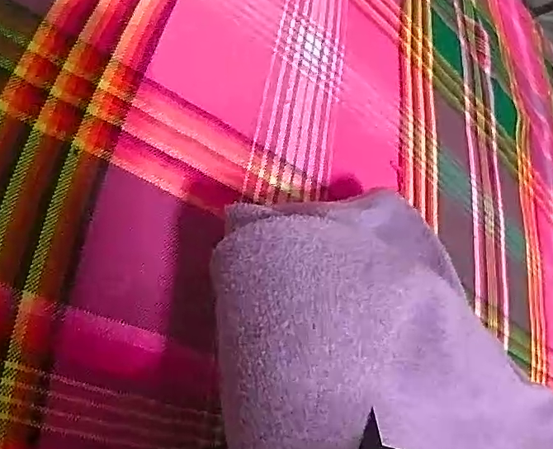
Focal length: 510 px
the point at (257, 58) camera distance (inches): 6.2
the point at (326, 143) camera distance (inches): 6.7
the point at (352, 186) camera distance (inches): 6.9
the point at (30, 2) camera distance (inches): 4.2
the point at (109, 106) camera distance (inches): 4.6
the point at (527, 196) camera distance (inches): 12.4
